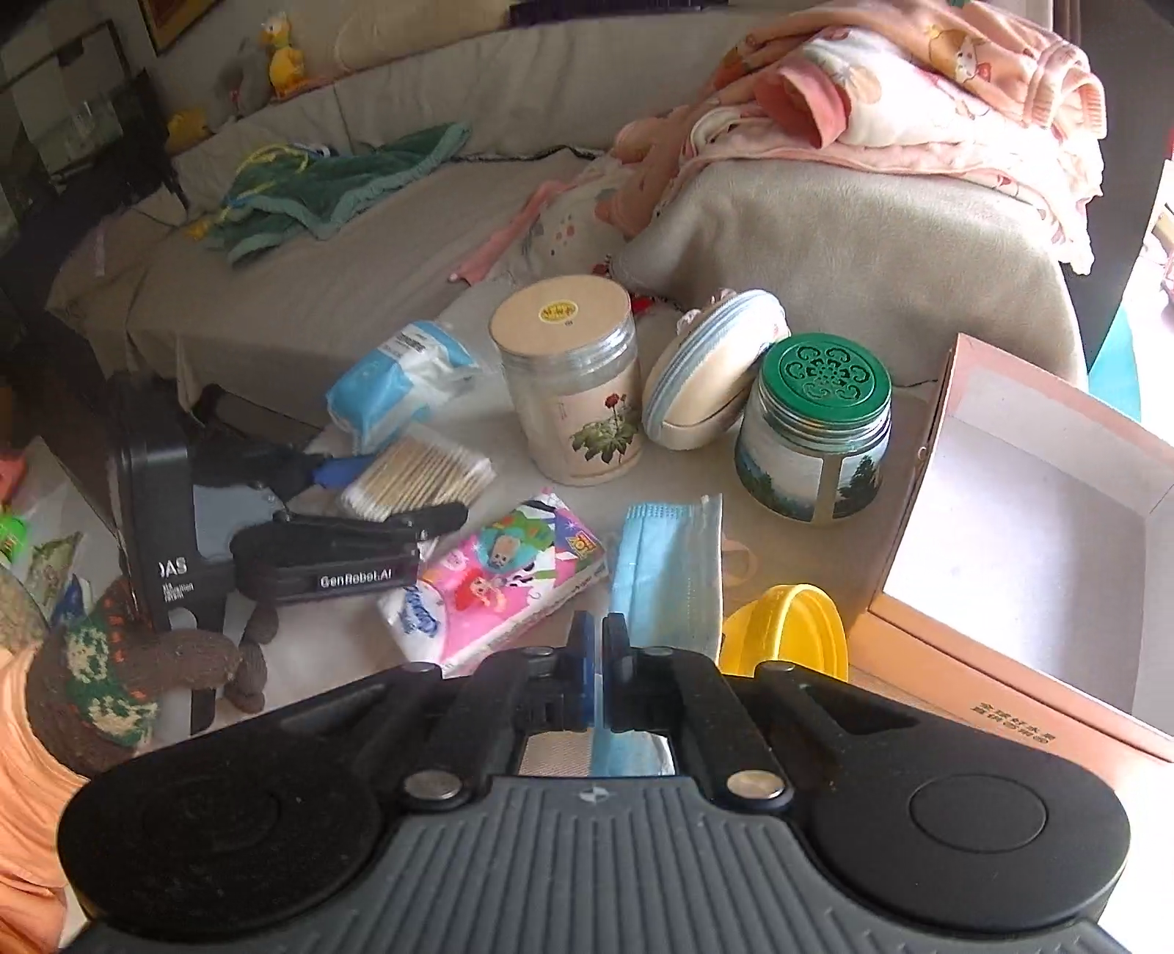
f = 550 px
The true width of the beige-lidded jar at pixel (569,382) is 2.7 inches.
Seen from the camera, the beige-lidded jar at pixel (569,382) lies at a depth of 10.4 inches.
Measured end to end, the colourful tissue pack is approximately 4.4 inches.
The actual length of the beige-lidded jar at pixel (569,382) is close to 4.7 inches.
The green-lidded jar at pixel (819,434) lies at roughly 9.2 inches from the camera.
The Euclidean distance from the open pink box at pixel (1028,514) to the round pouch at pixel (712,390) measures 8.5 inches.
